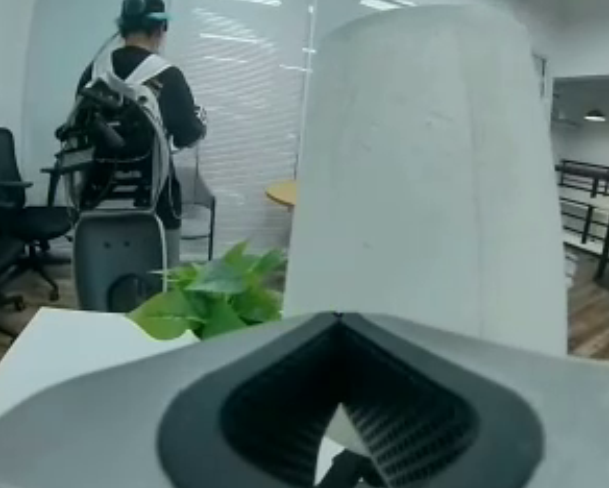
**How far from the camera would you say the spot at 591,257 is? Measure in centimetres.**
264 cm

**closest to cam between the spot at 76,332 and the spot at 222,201?**
the spot at 76,332

**Depth estimate for the spot at 238,220, please. Measure in centimetres.**
242 cm

**How far off is the spot at 599,343 from whoever took this picture? Measure in centimetres.**
148 cm

**I'd like the distance from the camera to the spot at 161,318. Measure in centimetres.**
38 cm

